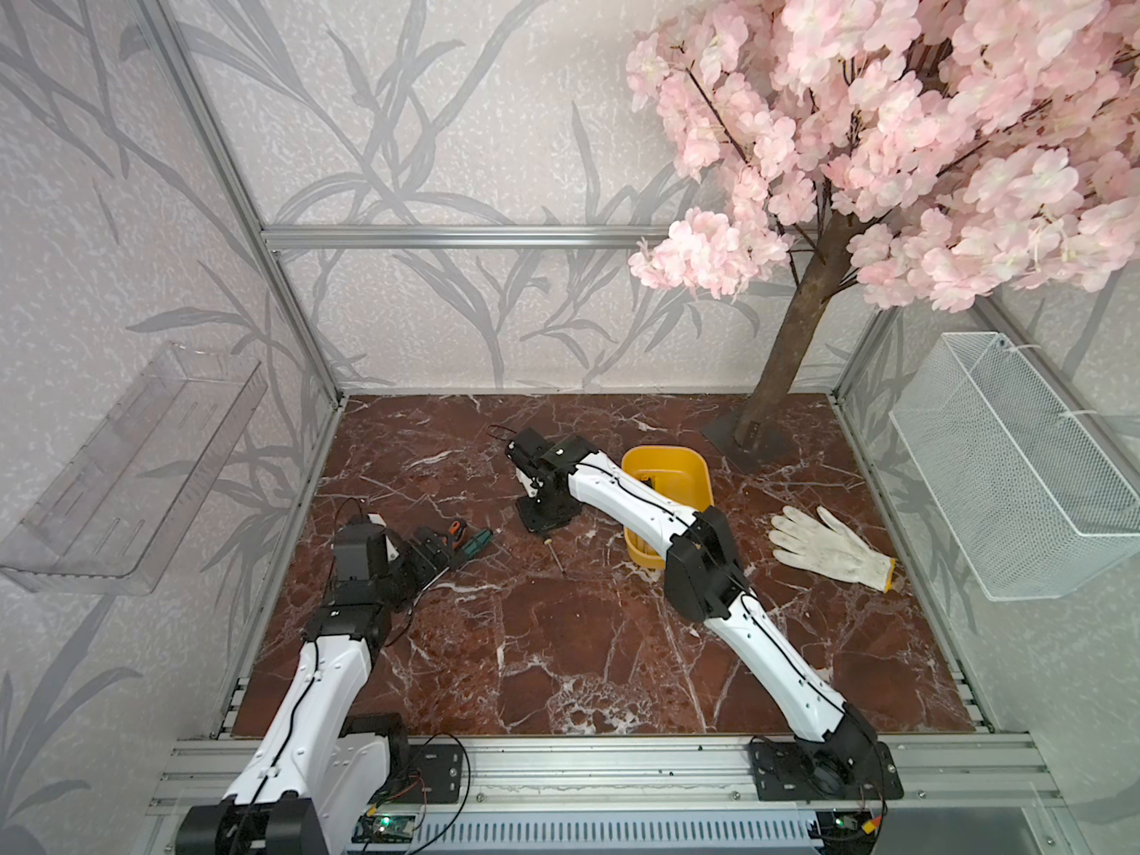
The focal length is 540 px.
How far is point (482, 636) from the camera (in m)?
0.88
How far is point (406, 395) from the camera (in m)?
1.23
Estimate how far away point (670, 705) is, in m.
0.81
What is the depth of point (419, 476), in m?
1.09
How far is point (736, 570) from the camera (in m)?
0.68
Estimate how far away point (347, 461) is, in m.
1.11
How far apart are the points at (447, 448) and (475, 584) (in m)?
0.32
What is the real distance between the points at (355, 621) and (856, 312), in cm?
109.3
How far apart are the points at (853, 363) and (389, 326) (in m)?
1.02
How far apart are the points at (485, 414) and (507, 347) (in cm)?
15.7
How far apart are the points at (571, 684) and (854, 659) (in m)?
0.46
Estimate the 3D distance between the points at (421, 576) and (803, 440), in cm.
83.4
